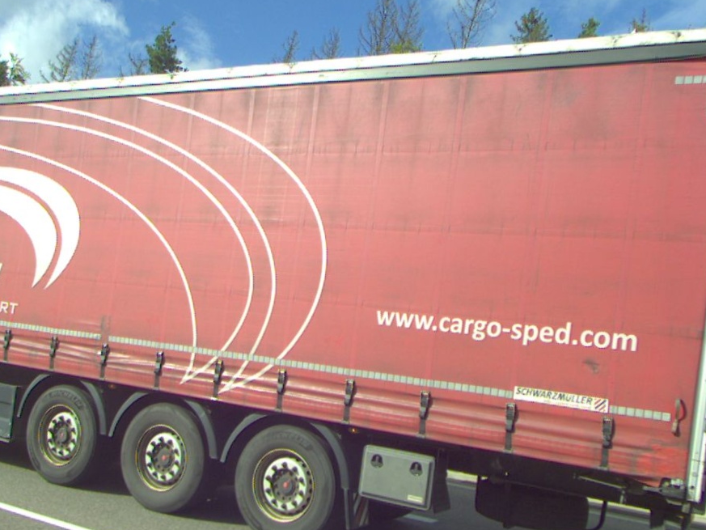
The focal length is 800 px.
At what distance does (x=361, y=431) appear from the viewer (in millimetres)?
6689

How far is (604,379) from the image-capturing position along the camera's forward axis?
5581 millimetres

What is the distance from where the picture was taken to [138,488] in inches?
280

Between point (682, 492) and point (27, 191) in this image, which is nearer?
point (682, 492)

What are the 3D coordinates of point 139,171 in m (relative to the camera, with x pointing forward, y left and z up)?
(7.63, 2.05, 0.86)

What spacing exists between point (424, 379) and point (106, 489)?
3362 mm

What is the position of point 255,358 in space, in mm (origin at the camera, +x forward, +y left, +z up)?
(6747, 838, -769)

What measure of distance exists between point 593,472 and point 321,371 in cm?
216

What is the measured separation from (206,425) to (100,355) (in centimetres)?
122

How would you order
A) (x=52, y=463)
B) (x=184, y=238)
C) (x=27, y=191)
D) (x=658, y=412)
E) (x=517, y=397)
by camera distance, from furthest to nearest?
(x=52, y=463) → (x=27, y=191) → (x=184, y=238) → (x=517, y=397) → (x=658, y=412)

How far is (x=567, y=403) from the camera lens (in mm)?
5641

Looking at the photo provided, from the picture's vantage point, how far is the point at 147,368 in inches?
284

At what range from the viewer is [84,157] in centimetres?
800

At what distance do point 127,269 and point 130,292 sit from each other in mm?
243

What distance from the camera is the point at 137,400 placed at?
7369mm

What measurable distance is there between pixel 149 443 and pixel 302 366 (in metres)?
1.77

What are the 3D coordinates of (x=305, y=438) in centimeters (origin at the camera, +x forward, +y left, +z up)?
(682, 42, -145)

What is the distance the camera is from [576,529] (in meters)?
5.82

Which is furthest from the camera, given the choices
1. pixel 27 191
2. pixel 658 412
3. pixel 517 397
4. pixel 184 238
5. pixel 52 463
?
pixel 52 463

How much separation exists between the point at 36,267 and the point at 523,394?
5.08 m

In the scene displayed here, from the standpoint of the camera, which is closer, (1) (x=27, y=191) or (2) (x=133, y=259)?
(2) (x=133, y=259)

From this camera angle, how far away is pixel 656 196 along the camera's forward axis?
5678mm

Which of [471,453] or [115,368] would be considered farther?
[115,368]
